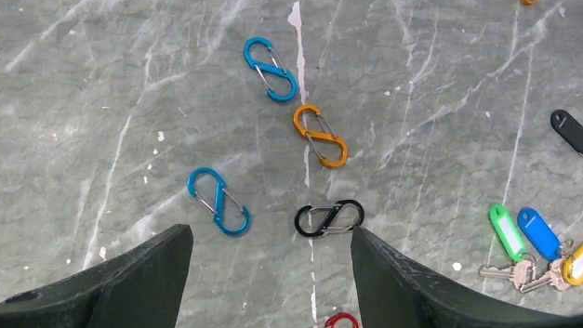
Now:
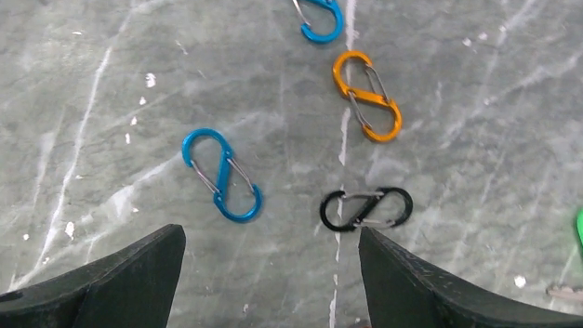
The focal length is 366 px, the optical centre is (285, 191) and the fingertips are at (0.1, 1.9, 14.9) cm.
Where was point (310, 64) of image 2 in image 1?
[276, 116]
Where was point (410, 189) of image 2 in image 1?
[361, 201]
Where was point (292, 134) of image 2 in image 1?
[268, 167]
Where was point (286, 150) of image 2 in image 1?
[265, 179]
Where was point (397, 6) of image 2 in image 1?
[334, 72]
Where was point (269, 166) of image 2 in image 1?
[253, 192]
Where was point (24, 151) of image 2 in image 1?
[67, 195]
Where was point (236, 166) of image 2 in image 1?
[228, 194]
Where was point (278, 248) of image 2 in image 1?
[265, 255]
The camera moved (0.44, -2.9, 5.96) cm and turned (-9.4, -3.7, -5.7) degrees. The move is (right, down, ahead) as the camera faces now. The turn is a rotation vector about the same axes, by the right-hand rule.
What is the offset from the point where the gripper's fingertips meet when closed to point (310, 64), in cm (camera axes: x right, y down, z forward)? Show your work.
Match in image 1: (276, 116)
Lens distortion: small, but there's too little parallax to triangulate reliably
Estimated depth ≈ 19.0 cm
Right of the camera = (x − centre x) × depth / focal length = (310 − 285) × 19.0 / 366 = 1.3 cm
Down from the camera = (y − centre y) × depth / focal length = (64 − 191) × 19.0 / 366 = -6.6 cm
Offset = (right, down, depth) − fingertips = (1.3, -6.6, 19.0) − (0.1, 1.9, 14.9) = (1.2, -8.5, 4.1) cm
Between the fingers? no
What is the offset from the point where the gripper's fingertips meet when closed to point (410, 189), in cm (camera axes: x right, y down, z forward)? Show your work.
Match in image 1: (361, 201)
Lens distortion: small
Corrected for the turn = (361, 201) rotated by (9.4, 3.7, 5.7) degrees = (388, 149)
Disparity in y = 149 − 189 = -40 px
Pixels from centre = 149 − 191 = -42 px
Depth = (focal length × move down − pixels from centre × move ahead) / disparity = (366 × (-2.9) − (-42) × 5.96) / (-40) = (-1061.4 − (-250.32)) / (-40) = -811.08 / (-40) = 20.3 cm
Right of the camera = (x − centre x) × depth / focal length = (410 − 285) × 20.3 / 366 = 6.9 cm
Down from the camera = (y − centre y) × depth / focal length = (189 − 191) × 20.3 / 366 = -0.1 cm
Offset = (right, down, depth) − fingertips = (6.9, -0.1, 20.3) − (0.1, 1.9, 14.9) = (6.8, -2.0, 5.4) cm
Between the fingers? no
